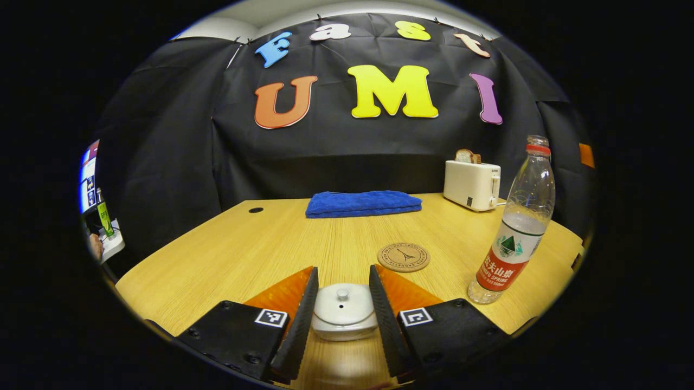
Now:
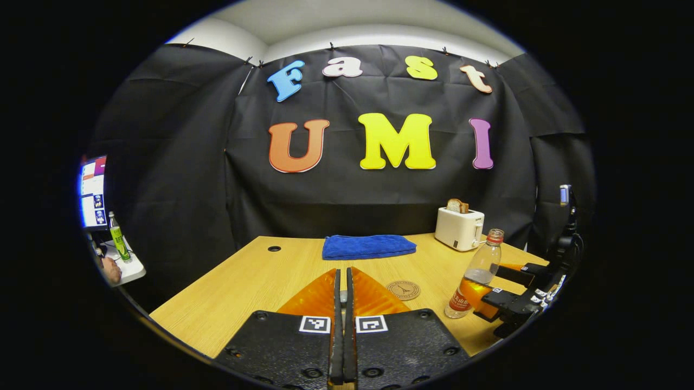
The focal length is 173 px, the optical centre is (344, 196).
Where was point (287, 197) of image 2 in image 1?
[272, 156]
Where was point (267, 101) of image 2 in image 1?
[254, 69]
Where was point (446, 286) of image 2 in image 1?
[466, 254]
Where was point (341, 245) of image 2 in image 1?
[330, 201]
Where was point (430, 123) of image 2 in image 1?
[428, 74]
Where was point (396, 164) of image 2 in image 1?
[392, 112]
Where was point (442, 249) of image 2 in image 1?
[454, 209]
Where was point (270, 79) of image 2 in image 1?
[257, 51]
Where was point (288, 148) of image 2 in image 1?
[274, 105]
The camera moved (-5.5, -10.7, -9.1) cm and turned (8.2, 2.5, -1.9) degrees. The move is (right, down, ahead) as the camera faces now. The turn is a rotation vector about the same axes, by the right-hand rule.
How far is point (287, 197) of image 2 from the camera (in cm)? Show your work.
In image 1: (272, 156)
Lens distortion: too large to triangulate
Estimated depth ≈ 71.9 cm
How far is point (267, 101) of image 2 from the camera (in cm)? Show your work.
In image 1: (254, 69)
Lens distortion: too large to triangulate
Estimated depth ≈ 75.7 cm
